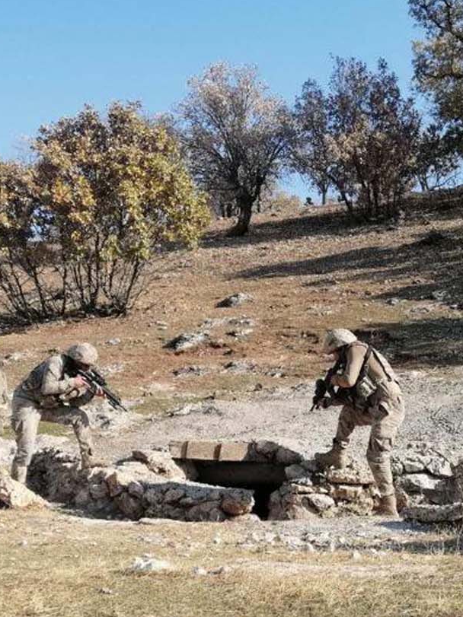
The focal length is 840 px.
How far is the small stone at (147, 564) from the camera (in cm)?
570.3
